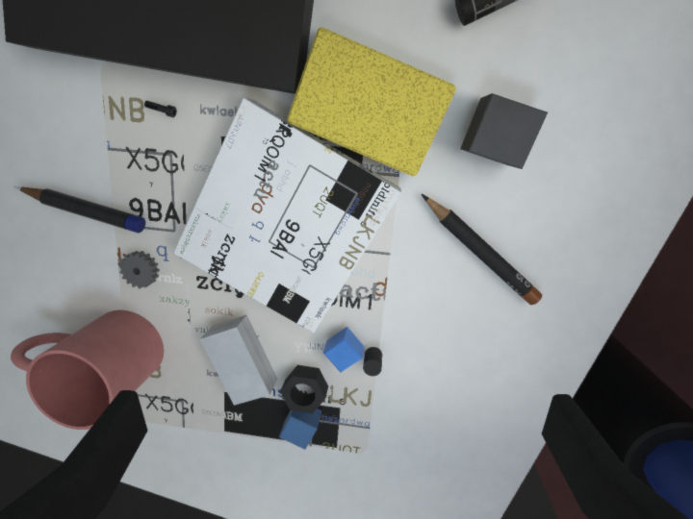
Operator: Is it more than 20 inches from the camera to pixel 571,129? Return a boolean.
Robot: False
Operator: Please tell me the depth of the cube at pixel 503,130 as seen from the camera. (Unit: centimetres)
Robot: 28.7 centimetres.
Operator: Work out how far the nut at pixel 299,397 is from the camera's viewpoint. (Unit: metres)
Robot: 0.407 metres.
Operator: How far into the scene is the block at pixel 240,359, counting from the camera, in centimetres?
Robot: 38.1 centimetres.
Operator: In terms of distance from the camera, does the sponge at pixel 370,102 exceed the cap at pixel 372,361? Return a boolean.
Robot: False
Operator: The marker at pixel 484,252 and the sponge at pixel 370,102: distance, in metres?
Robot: 0.152 metres.
